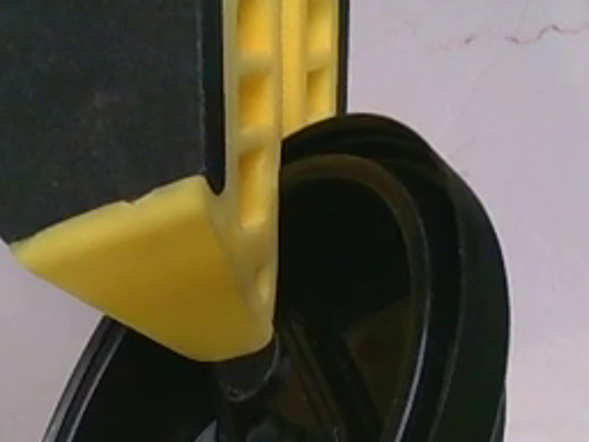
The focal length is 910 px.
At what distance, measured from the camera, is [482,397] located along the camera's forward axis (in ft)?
0.310

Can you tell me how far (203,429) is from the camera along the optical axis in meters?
0.151

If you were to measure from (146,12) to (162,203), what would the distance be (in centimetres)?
2.4

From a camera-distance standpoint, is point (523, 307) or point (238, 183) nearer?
point (238, 183)

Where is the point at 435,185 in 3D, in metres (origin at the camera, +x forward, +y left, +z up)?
(0.109, -0.017, 0.004)

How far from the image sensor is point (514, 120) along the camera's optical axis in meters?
0.407

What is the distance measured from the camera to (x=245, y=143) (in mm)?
126

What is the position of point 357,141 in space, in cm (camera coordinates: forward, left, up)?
(12.4, -0.9, 1.1)

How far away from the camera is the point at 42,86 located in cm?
12.1

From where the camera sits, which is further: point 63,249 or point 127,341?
point 127,341

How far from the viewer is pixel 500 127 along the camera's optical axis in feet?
1.337

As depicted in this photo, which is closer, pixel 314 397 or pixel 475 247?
pixel 475 247

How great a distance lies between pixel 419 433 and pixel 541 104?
336 mm

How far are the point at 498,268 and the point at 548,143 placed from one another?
305 millimetres

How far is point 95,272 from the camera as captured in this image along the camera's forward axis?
12.7cm

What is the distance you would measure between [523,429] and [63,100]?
0.251 m

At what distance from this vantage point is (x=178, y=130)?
116mm
